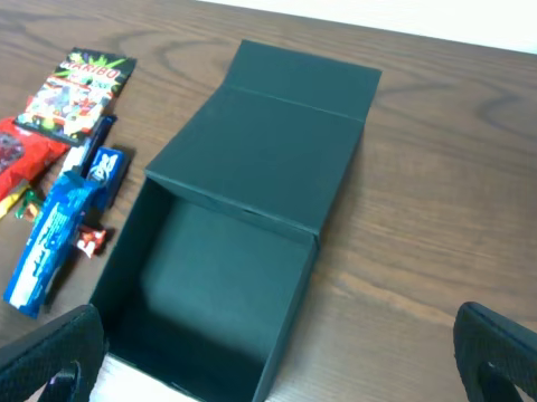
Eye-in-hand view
Rotate the picture 90 degrees clockwise: which edge, top or bottom, is the small blue packet located at <73, 191> now closer to?

Top.

If you kept only the pixel columns with index below width / 2, would the red packet located at <9, 155> still be visible?

Yes.

To group a napkin with the small blue packet located at <73, 191>, which side of the photo, left or right, should it be placed on?

Left.

